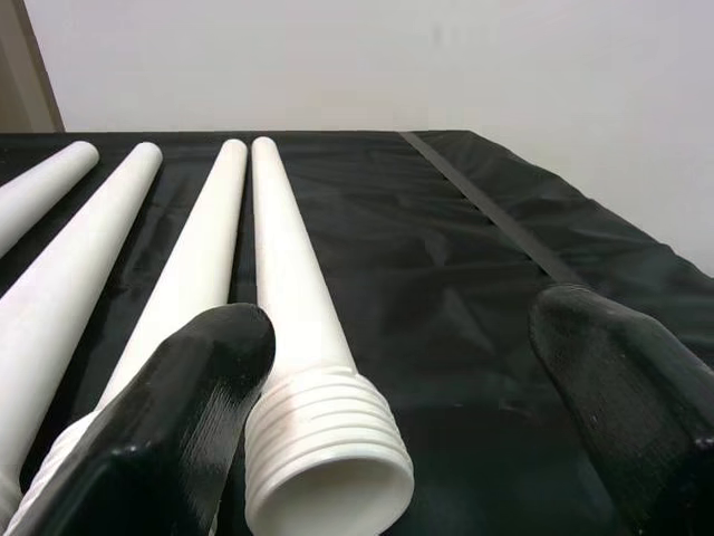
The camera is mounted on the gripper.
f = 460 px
[request] Okay, how far behind the spot at pixel (266, 436) does the spot at pixel (385, 143) sit? No need to be exact.
[reply] Around 0.42 metres
[request] Is the spot at pixel (155, 395) out past 0.1 metres from the camera?
[reply] No
[request] The spot at pixel (385, 143) is how far from the spot at pixel (155, 395)? No need to be exact.
[reply] Around 0.50 metres
